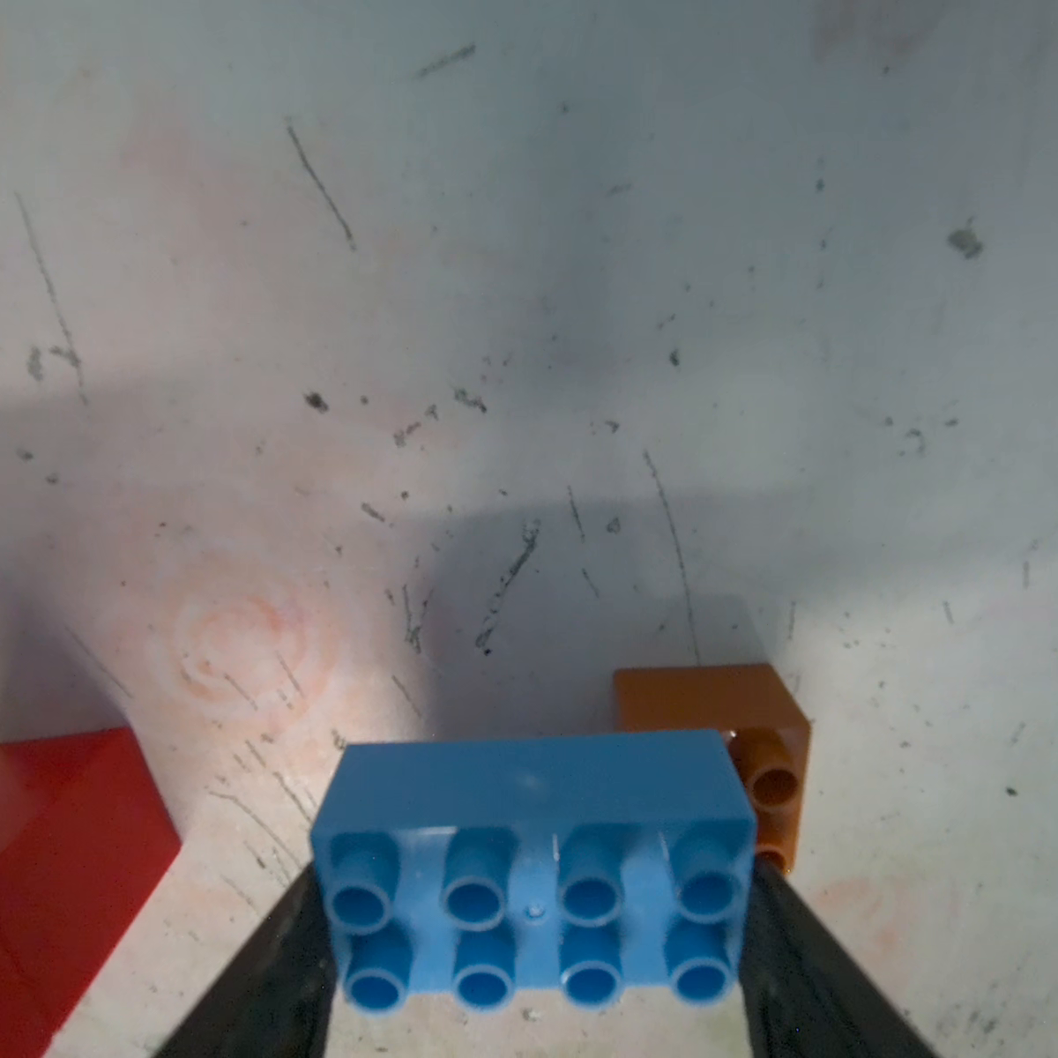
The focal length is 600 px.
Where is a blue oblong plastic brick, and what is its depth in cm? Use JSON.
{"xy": [617, 821], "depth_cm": 8.1}
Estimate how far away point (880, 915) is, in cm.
14.0
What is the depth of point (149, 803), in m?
0.129
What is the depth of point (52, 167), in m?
0.094
